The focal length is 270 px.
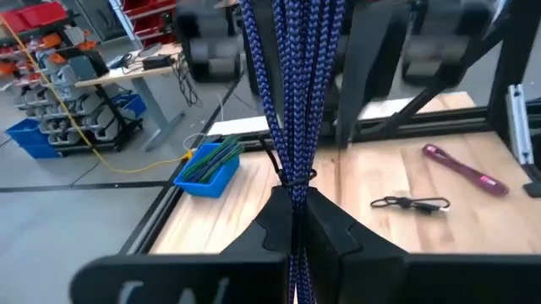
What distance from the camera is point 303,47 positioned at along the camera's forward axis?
88 millimetres

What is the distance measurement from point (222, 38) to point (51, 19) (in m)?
2.967

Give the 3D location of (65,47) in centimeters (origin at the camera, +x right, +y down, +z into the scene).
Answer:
(-171.2, -88.2, 223.7)

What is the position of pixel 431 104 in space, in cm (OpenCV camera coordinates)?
(41.8, -13.2, 71.6)

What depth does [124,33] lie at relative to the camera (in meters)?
5.154

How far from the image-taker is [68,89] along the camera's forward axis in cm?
243.7

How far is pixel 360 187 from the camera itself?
0.563 metres

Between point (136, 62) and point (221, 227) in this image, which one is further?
point (136, 62)

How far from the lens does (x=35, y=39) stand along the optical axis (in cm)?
225.8

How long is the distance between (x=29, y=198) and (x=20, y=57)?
51.63 inches

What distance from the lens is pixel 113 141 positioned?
284.9 cm

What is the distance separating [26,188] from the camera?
2.769 meters

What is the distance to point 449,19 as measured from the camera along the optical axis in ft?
0.508

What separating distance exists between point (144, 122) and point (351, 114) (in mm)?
3564

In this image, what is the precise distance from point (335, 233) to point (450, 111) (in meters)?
0.720

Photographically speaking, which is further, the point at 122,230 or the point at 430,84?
the point at 122,230

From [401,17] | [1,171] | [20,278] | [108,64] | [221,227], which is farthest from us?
[1,171]
